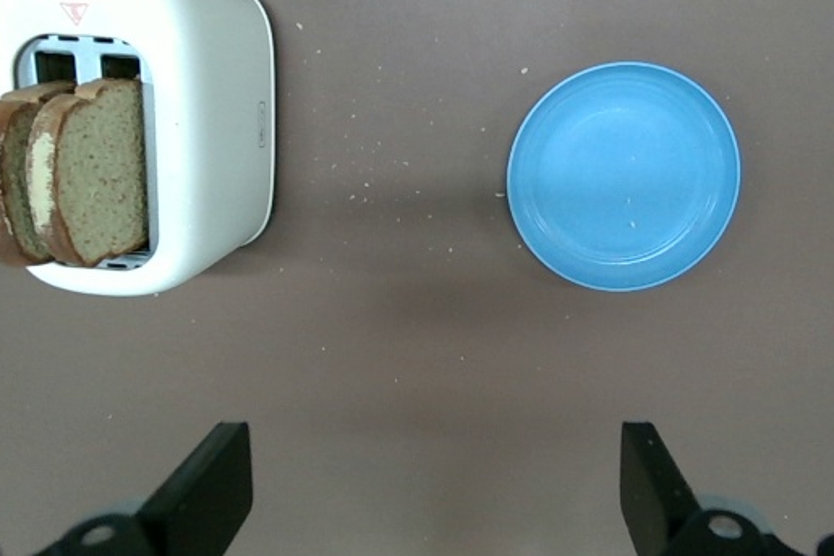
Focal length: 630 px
Taking the blue plate at pixel 625,156 as the reference point, is the bread slice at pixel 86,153 to the right or to the left in the picture? -> left
Imagine someone sliding the toaster over to the blue plate at pixel 625,156. Right or left, in the image? -> right
Is 570 mm forward too short, in the sense that the gripper's fingertips would stop short of the blue plate at pixel 625,156? -> no
